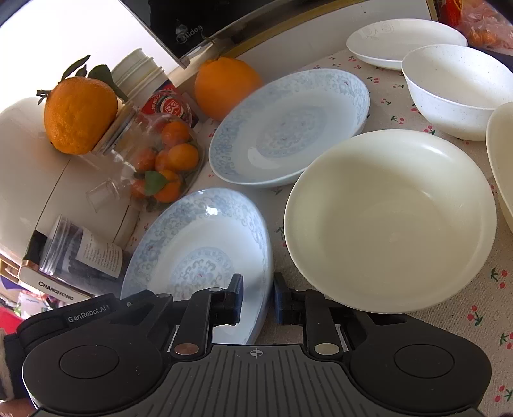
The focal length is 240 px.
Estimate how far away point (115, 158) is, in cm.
24.8
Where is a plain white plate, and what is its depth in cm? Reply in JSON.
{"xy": [382, 44], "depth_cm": 25.3}
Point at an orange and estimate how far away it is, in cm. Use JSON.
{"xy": [182, 157], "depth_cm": 27.9}
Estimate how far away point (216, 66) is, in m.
0.26
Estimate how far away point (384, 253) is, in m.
0.13
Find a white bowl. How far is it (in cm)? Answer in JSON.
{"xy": [391, 219], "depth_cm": 14.0}
